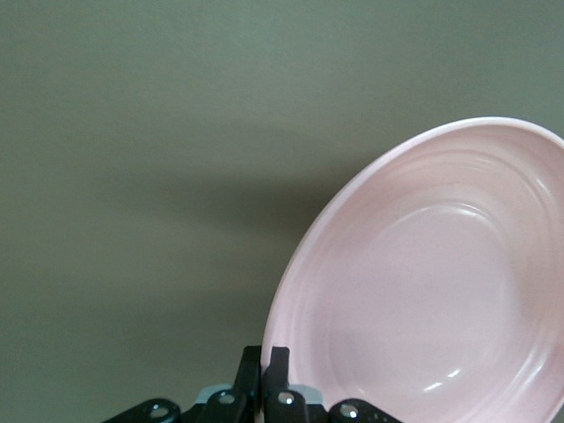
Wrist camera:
<question>So how far is pixel (50,273) from the pale pink plate at (444,301)?</question>
<answer>Approximately 26.9 cm.</answer>
<question>Compare the depth of the pale pink plate at (444,301) and pixel (50,273); which is closer to the camera?</question>
<answer>Should be the pale pink plate at (444,301).</answer>
<question>Now determine: pixel (206,165) or pixel (467,379), which is farther from the camera?</question>
<answer>It would be pixel (206,165).</answer>
<question>Is the separation between pixel (266,186) and the camera under 48 cm?</question>
<answer>Yes</answer>
<question>depth of pixel (122,322) relative to pixel (171,15), how much more</question>
<answer>Estimated 5.4 cm.</answer>
<question>please estimate depth for pixel (224,150)</question>
<answer>Approximately 26.5 cm.</answer>
<question>What distance is there between pixel (266,186) and pixel (467,379)?</question>
<answer>Roughly 17.0 cm.</answer>
